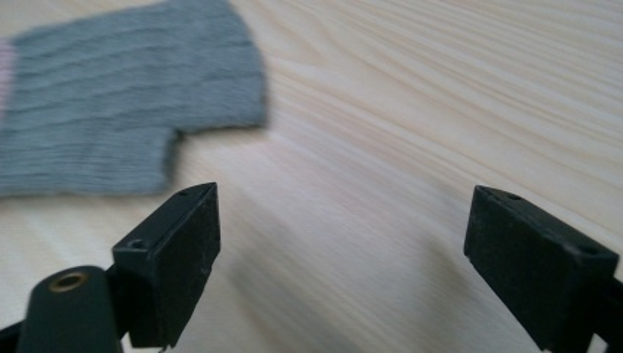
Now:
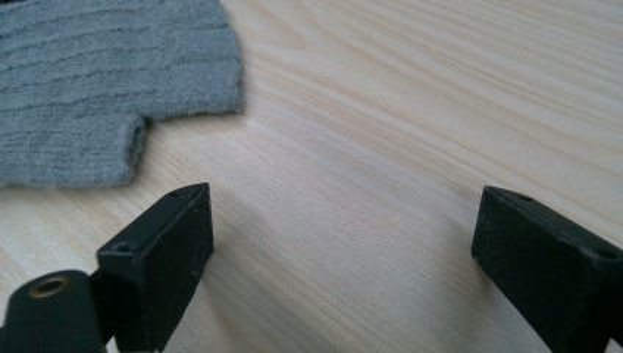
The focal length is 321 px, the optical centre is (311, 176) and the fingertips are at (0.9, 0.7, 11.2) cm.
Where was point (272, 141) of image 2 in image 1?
[294, 154]
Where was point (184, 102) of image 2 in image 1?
[213, 116]
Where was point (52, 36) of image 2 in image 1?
[91, 54]
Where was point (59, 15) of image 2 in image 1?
[97, 34]
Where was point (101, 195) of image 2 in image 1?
[139, 202]
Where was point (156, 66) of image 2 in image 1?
[186, 83]
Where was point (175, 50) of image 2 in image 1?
[204, 67]
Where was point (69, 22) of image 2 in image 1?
[106, 41]
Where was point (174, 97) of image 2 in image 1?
[203, 112]
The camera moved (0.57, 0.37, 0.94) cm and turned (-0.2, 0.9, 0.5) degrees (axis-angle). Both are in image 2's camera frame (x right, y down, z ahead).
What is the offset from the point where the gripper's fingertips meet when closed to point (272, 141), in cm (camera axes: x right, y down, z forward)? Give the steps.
Match in image 1: (294, 154)
Lens distortion: small
Without the rotation = (294, 154) rotated by (0.2, -0.9, -0.5) degrees = (289, 153)
Disparity in x = 289 - 272 = 17 px
Pixels from centre = 289 - 311 = -22 px
Depth = (focal length * move right - pixels from centre * move ahead) / disparity = (321 * 0.57 - (-22) * 0.94) / 17 = (182.97 - (-20.68)) / 17 = 203.65 / 17 = 12.0 cm
Right of the camera = (x - centre x) * depth / focal length = (272 - 311) * 12.0 / 321 = -1.5 cm
Down from the camera = (y - centre y) * depth / focal length = (141 - 176) * 12.0 / 321 = -1.3 cm
Offset = (right, down, depth) - fingertips = (-1.5, -1.3, 12.0) - (0.9, 0.7, 11.2) = (-2.4, -2.0, 0.8) cm
Between the fingers? maybe
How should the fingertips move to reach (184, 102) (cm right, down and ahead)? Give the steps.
Match in image 1: (213, 116)
Lens distortion: small
Without the rotation = (213, 116) rotated by (0.2, -0.9, -0.5) degrees = (207, 115)
Disparity in x = 207 - 184 = 23 px
Pixels from centre = 207 - 311 = -104 px
Depth = (focal length * move right - pixels from centre * move ahead) / disparity = (321 * 0.57 - (-104) * 0.94) / 23 = (182.97 - (-97.76)) / 23 = 280.73 / 23 = 12.2 cm
Right of the camera = (x - centre x) * depth / focal length = (184 - 311) * 12.2 / 321 = -4.8 cm
Down from the camera = (y - centre y) * depth / focal length = (102 - 176) * 12.2 / 321 = -2.8 cm
Offset = (right, down, depth) - fingertips = (-4.8, -2.8, 12.2) - (0.9, 0.7, 11.2) = (-5.7, -3.5, 1.0) cm
Between the fingers? no
